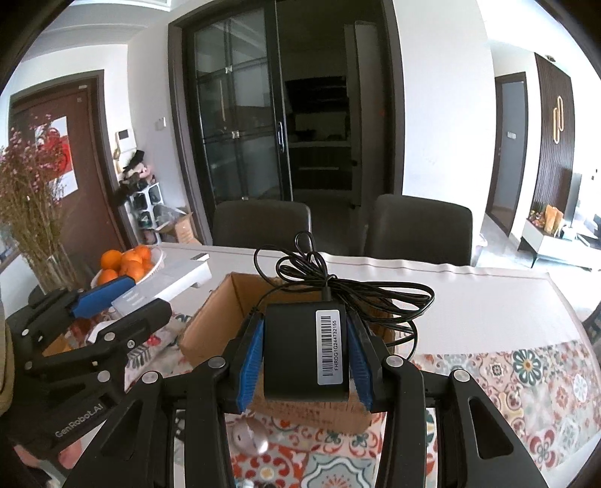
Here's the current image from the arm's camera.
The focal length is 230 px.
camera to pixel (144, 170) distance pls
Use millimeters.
approx. 1518 millimeters
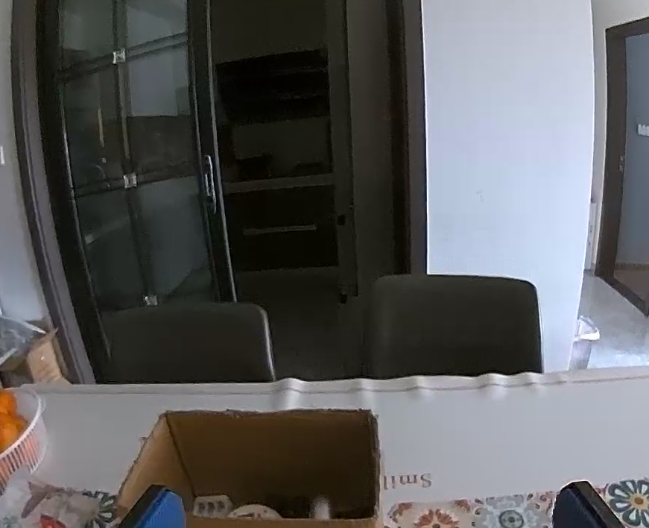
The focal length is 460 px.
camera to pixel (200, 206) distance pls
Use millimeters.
approx. 1689 millimeters
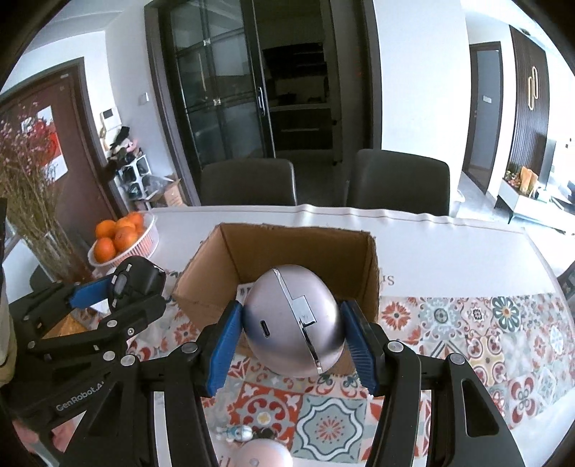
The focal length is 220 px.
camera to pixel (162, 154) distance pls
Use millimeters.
approx. 1523 millimeters
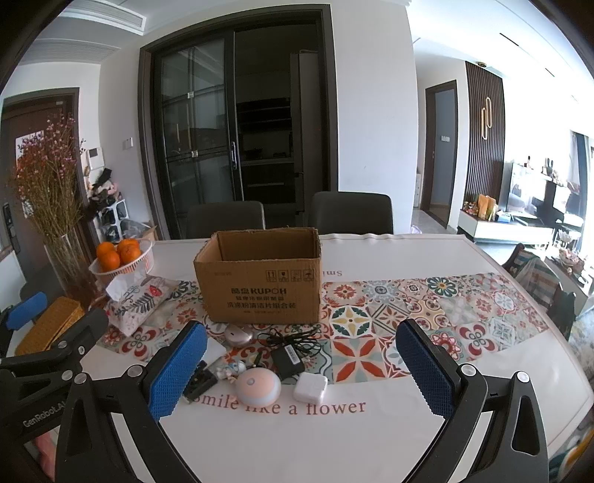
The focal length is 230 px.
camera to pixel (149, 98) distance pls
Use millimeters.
approx. 1251 millimeters
